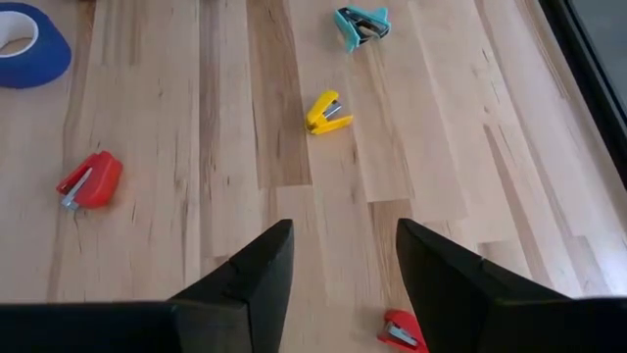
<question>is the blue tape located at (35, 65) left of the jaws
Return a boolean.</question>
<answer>true</answer>
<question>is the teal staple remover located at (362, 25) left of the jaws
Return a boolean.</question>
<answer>false</answer>
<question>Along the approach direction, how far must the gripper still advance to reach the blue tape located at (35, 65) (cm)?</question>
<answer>15.5 centimeters</answer>
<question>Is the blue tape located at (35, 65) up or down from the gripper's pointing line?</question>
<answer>up</answer>
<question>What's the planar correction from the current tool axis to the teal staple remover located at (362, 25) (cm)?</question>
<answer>right 3.2 centimeters, up 8.7 centimeters</answer>
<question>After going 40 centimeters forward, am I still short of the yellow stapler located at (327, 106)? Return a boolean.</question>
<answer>false</answer>
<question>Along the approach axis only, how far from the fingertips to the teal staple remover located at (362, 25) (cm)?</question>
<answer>25.5 centimeters</answer>
